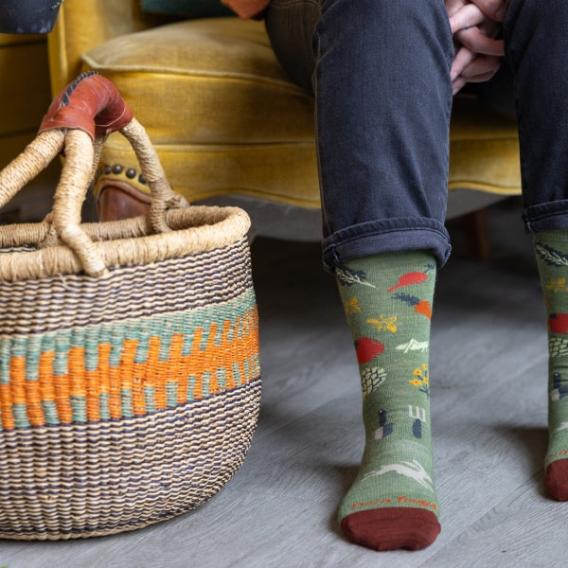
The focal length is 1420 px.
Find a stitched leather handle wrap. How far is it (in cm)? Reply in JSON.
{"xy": [88, 107], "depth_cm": 139.1}
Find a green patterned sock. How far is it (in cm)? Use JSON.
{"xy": [392, 399], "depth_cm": 149.3}
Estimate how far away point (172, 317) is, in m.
1.39
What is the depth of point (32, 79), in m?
1.95
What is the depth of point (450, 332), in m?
2.06
